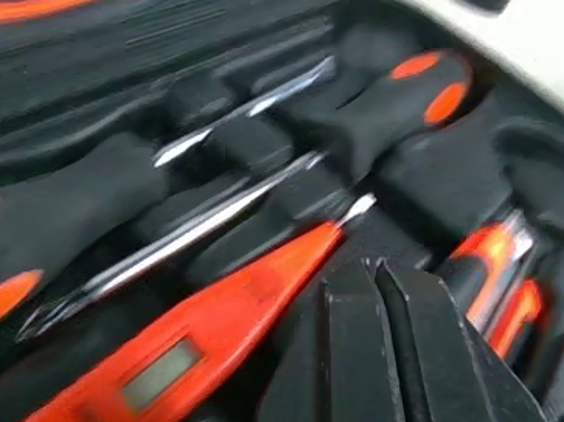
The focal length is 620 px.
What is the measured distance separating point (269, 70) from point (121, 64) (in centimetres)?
4.8

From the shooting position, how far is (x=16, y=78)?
0.471 feet

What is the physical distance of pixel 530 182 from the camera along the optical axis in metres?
0.20

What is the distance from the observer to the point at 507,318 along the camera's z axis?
15.1 centimetres

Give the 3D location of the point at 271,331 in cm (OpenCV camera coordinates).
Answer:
(-0.2, 2.5, 12.8)

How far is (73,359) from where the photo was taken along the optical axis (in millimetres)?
114

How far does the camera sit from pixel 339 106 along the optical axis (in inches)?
7.27

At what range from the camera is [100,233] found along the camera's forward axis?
13.4 cm

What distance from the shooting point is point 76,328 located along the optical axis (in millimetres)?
120

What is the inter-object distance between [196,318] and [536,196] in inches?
4.99

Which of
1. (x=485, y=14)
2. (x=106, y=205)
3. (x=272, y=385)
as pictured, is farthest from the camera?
(x=485, y=14)

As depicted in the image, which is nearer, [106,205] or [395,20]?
[106,205]

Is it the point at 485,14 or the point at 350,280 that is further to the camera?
the point at 485,14

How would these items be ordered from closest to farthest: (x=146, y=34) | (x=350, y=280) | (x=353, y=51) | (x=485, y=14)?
(x=350, y=280)
(x=146, y=34)
(x=353, y=51)
(x=485, y=14)

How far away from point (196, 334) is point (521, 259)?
97 mm

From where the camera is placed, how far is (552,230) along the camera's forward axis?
0.19 m

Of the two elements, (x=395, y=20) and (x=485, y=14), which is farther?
(x=485, y=14)

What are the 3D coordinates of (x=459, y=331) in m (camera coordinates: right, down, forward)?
(0.021, 0.014, 0.070)

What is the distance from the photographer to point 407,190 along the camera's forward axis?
172mm

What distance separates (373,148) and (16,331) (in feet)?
0.34

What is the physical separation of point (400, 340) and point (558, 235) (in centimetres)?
13.9

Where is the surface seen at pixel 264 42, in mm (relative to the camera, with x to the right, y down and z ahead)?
(-5, -52, 192)
